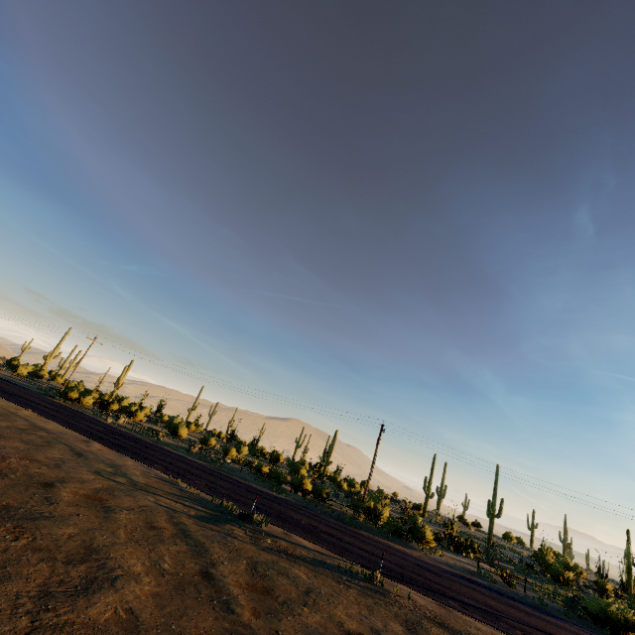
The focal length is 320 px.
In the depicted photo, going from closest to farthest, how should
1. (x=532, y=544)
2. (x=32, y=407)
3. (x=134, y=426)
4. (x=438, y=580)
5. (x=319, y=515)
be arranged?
(x=438, y=580)
(x=319, y=515)
(x=32, y=407)
(x=134, y=426)
(x=532, y=544)

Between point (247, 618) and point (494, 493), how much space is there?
46.1m

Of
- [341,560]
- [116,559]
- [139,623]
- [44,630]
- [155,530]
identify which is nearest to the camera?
[44,630]

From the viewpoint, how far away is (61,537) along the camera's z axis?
839 centimetres

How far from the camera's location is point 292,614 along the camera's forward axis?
8.55m

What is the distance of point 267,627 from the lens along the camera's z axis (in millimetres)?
7672

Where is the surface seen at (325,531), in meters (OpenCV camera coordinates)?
(0.49, 12.48, 18.53)

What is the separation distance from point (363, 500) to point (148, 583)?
77.5 ft

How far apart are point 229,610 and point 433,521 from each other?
5404 centimetres

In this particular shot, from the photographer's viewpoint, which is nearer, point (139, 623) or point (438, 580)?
point (139, 623)

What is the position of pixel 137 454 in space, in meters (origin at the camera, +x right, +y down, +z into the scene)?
(-11.98, 9.14, 21.12)

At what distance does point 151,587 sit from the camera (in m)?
7.60

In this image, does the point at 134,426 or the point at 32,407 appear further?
the point at 134,426

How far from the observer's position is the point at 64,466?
14047 mm

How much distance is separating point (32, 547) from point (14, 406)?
71.9 feet

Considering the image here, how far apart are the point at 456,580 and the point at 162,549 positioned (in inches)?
667

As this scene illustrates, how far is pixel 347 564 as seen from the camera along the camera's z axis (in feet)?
43.6

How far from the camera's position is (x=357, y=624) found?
30.3 feet

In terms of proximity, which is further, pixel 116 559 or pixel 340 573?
pixel 340 573

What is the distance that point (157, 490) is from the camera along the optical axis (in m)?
15.2

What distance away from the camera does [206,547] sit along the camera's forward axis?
10.9 m

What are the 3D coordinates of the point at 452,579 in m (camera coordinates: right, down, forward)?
(7.60, 14.72, 17.81)

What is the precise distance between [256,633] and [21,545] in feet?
19.4
